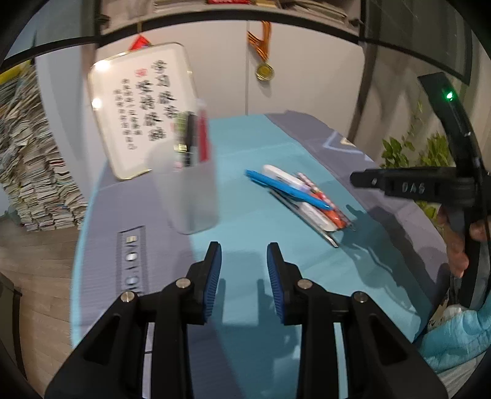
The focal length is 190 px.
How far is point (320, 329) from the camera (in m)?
0.049
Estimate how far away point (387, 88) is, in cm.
56.2
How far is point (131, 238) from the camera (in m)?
0.208
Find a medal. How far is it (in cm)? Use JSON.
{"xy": [264, 72], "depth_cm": 53.6}
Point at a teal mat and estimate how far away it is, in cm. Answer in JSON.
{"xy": [245, 147], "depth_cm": 36.0}
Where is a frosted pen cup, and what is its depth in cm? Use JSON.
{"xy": [190, 196], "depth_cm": 18.0}
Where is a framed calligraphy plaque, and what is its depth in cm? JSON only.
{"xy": [141, 110], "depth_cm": 26.8}
